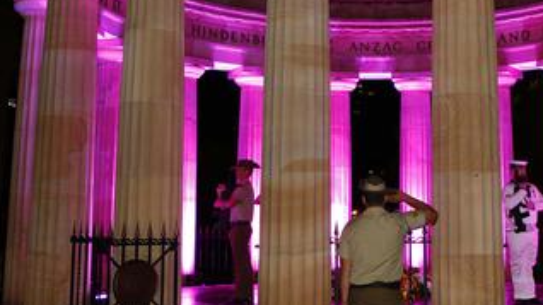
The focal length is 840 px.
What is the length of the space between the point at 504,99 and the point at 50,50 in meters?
15.6

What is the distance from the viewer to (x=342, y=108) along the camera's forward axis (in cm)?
2888

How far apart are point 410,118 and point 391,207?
4200 mm

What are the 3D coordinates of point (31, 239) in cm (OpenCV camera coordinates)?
(-497, 181, 1851)

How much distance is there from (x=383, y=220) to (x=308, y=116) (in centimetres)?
490

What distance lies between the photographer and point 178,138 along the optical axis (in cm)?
1653

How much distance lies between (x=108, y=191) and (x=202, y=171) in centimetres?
2578

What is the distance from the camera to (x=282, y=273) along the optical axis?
47.7 feet

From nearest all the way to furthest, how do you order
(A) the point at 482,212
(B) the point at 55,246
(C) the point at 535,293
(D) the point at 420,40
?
(A) the point at 482,212 < (B) the point at 55,246 < (C) the point at 535,293 < (D) the point at 420,40

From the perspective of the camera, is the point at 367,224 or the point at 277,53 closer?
the point at 367,224

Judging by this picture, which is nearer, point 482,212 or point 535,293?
point 482,212

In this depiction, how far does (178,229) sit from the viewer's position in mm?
16188

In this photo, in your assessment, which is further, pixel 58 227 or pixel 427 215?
pixel 58 227

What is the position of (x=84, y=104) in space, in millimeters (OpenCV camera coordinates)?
(-4034, -1055, 18938)

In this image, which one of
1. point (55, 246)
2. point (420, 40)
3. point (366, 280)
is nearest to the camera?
point (366, 280)

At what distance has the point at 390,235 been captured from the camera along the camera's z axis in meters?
10.1

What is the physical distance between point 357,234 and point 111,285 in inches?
293

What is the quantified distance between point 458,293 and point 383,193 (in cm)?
492

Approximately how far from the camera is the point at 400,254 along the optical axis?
10.2 m

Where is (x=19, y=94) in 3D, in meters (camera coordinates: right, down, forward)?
(-6.18, -1.46, 21.73)

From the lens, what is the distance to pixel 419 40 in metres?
28.0

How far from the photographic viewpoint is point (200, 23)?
88.3 ft

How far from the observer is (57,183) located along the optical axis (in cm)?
1851
